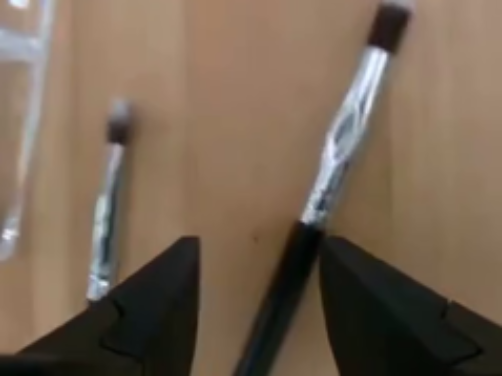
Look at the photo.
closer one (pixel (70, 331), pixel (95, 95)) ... Pixel (70, 331)
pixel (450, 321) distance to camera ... 2.7 in
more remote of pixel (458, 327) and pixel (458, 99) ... Pixel (458, 99)
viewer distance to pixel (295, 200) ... 4.5 in
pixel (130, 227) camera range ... 4.9 in
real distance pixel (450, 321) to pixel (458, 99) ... 2.2 in
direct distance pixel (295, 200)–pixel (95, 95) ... 2.2 in
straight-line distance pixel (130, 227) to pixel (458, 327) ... 3.2 in
